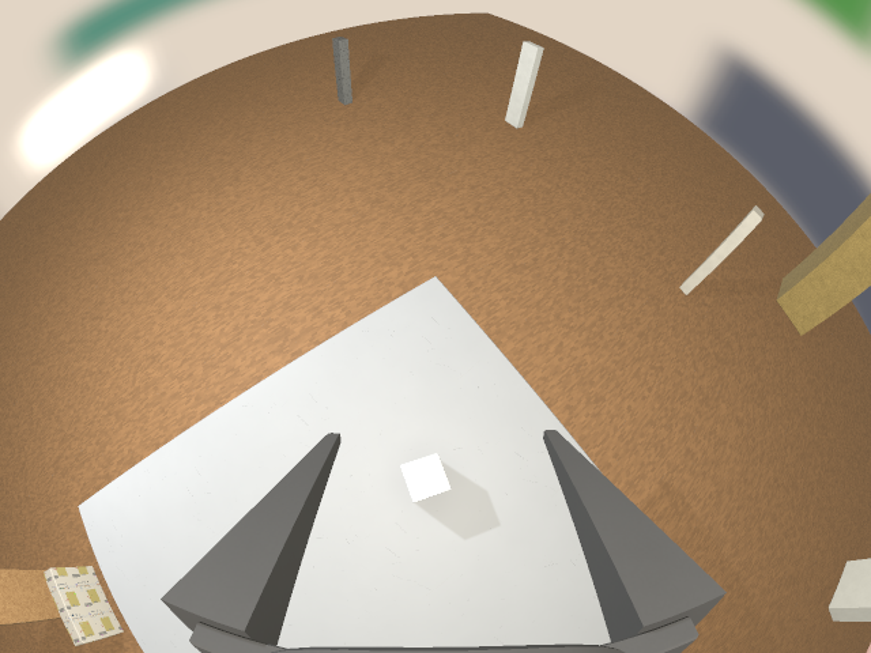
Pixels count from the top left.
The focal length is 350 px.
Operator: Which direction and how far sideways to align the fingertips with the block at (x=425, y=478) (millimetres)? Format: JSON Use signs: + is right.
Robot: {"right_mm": -16}
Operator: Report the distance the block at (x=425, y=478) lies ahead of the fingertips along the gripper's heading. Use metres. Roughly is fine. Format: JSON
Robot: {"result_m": 0.21}
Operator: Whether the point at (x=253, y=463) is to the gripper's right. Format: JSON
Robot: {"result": false}
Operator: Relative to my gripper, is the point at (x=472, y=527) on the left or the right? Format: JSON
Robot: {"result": "right"}
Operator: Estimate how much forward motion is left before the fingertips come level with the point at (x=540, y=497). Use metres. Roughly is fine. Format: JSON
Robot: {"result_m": 0.23}
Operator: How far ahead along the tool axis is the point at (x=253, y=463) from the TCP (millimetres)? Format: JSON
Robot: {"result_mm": 227}
